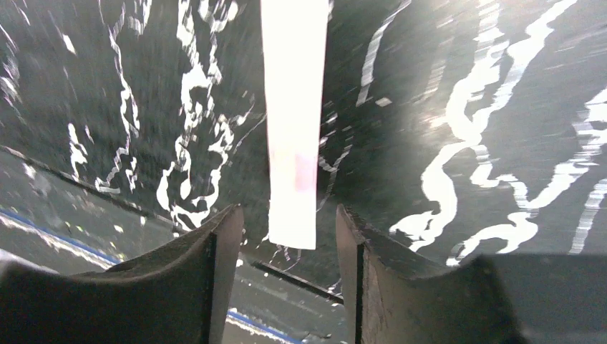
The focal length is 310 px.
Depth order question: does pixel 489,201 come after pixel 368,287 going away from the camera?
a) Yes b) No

a

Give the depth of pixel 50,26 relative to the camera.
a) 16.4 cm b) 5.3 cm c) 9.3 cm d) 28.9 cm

a

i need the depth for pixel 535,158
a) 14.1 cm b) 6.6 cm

a

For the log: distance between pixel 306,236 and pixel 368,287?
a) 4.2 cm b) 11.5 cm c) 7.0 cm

b

